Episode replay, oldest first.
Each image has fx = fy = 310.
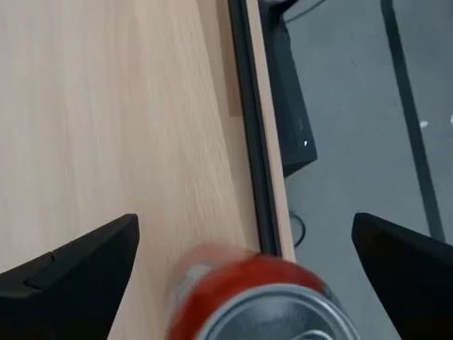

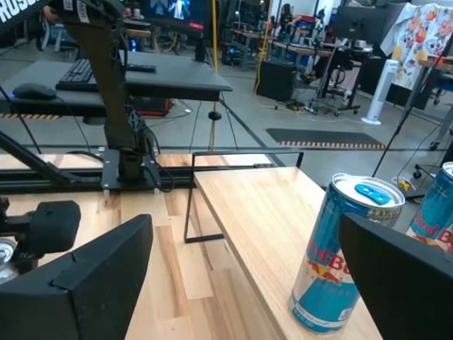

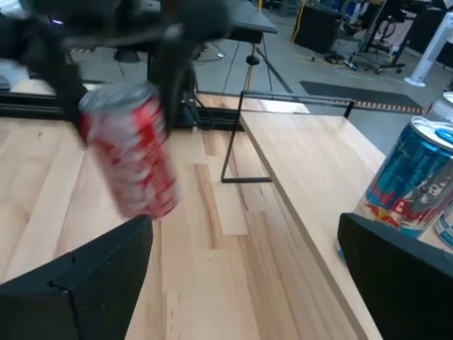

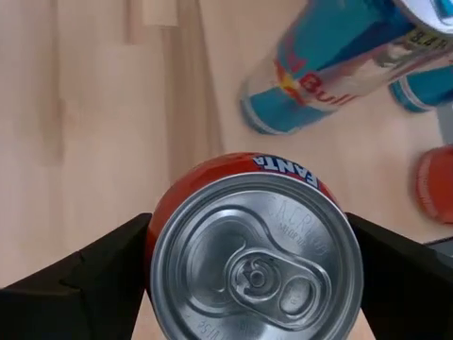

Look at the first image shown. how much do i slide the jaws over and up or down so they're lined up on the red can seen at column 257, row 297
Right by 0.1 centimeters; down by 1.4 centimeters.
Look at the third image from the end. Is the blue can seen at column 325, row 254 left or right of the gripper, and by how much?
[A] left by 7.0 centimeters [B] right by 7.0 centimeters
B
